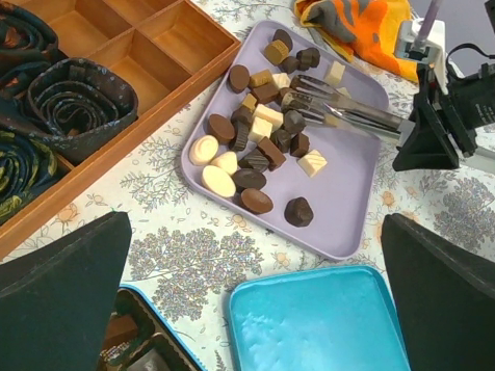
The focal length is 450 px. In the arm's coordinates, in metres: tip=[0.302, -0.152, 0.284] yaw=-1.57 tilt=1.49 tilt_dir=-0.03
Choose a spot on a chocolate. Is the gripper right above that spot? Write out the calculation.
Chocolate: pixel (255, 200)
Going straight down, the gripper lands at: (132, 358)
Gap right in the image ≈ 0.097 m
Gap up in the image ≈ 0.161 m
Image right, in the arm's axes = (cos(yaw), sin(yaw)) = (cos(-1.57), sin(-1.57)) = (0.001, -1.000)
Image up, in the arm's axes = (-sin(yaw), cos(yaw)) = (1.000, 0.001)
Move = gap right * image right + gap up * image up = 0.097 * (0.001, -1.000) + 0.161 * (1.000, 0.001) = (0.161, -0.097) m
Goal = tip + move = (0.302, -0.152) + (0.161, -0.097) = (0.463, -0.249) m
Length of the move = sqrt(0.161^2 + (-0.097)^2) = 0.188 m
Lined up (within 0.02 m)? 0.188 >= 0.02, so no
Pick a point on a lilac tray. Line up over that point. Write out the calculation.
Lilac tray: pixel (335, 191)
Going straight down, the gripper lands at: (132, 358)
Gap right in the image ≈ 0.206 m
Gap up in the image ≈ 0.206 m
Image right, in the arm's axes = (cos(yaw), sin(yaw)) = (cos(-1.57), sin(-1.57)) = (0.001, -1.000)
Image up, in the arm's axes = (-sin(yaw), cos(yaw)) = (1.000, 0.001)
Move = gap right * image right + gap up * image up = 0.206 * (0.001, -1.000) + 0.206 * (1.000, 0.001) = (0.206, -0.206) m
Goal = tip + move = (0.302, -0.152) + (0.206, -0.206) = (0.508, -0.358) m
Length of the move = sqrt(0.206^2 + (-0.206)^2) = 0.291 m
Lined up before moving (within 0.02 m)? 0.291 >= 0.02, so no
